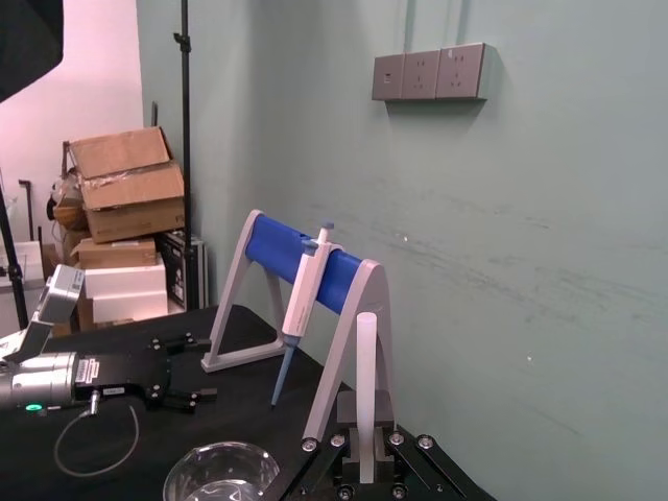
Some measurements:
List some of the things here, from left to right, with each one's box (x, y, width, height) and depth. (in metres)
- black light stand: [0, 187, 28, 143]; 1.001 m
- brown cardboard box: [69, 127, 115, 116]; 1.649 m
- brown cardboard box: [72, 238, 85, 31]; 1.680 m
- white foam box: [85, 257, 81, 43]; 1.598 m
- white foam box: [93, 288, 76, 36]; 1.675 m
- clear glass bowl: [163, 442, 117, 59]; 0.389 m
- blue and white pipette stand: [201, 211, 191, 229]; 0.491 m
- white pipette: [271, 222, 71, 186]; 0.486 m
- grey wall socket: [372, 54, 33, 46]; 0.831 m
- grey wall socket: [401, 50, 39, 49]; 0.769 m
- grey wall socket: [435, 43, 58, 56]; 0.704 m

